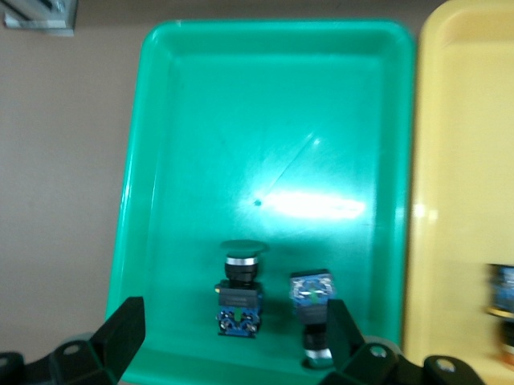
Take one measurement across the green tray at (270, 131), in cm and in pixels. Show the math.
Actual span: about 24.8 cm
Edges: (122, 197), (406, 207)
Span in the image = sqrt((406 - 122)^2 + (207 - 197)^2) = 284 px
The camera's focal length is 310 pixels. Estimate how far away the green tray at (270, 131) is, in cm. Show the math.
Distance from the camera = focal length * actual span / span in the image = 310 * 24.8 / 284 = 27.1 cm
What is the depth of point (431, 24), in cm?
25.5
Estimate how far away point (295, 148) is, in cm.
29.2
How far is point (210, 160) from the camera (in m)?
0.303
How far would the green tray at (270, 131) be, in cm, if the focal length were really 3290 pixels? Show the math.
Distance from the camera = focal length * actual span / span in the image = 3290 * 24.8 / 284 = 287.3 cm
